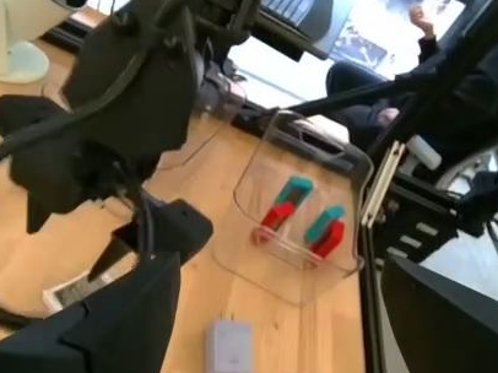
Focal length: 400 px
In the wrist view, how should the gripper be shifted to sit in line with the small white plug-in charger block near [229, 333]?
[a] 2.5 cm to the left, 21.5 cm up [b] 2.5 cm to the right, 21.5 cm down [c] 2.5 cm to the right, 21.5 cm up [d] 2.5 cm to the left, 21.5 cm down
[d]
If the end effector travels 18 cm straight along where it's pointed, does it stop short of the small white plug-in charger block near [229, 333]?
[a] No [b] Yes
[b]
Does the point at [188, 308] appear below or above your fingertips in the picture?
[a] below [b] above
[a]
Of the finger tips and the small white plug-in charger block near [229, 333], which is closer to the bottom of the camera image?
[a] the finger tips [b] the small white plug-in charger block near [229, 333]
[b]
